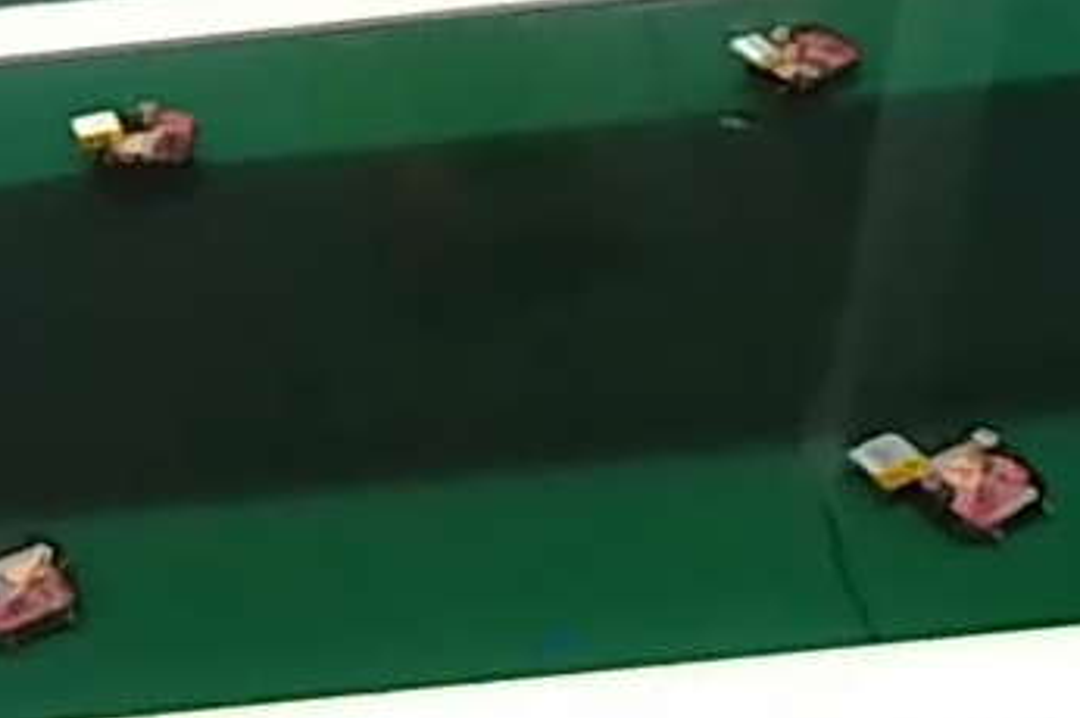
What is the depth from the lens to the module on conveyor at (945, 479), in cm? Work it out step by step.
Edges: (875, 435), (1037, 516)
Physical size parallel to the image plane ≈ 6.3 cm
Size in pixels = √((1037 − 875)² + (516 − 435)²) = 181 px
Focal length ≈ 1820 px
Depth = focal length × physical size ÷ size in pixels = 1820 × 6.3 ÷ 181 = 63.3 cm
